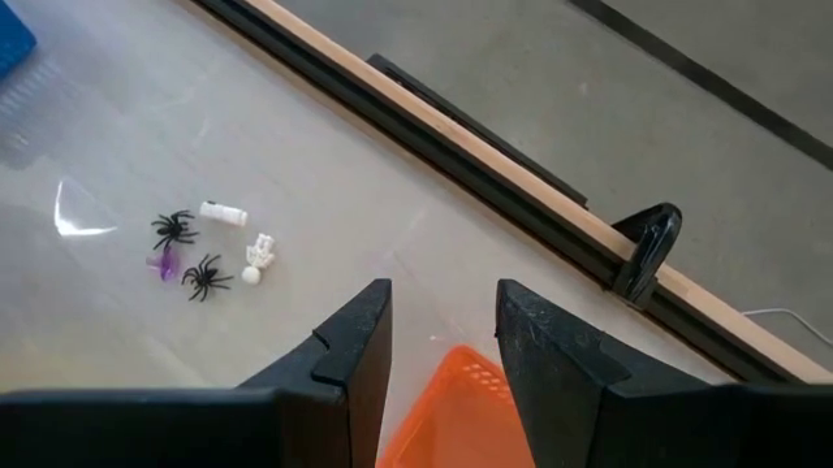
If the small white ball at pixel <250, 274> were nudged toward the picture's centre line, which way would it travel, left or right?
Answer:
Right.
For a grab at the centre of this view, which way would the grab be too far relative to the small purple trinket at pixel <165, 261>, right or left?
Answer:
Right.
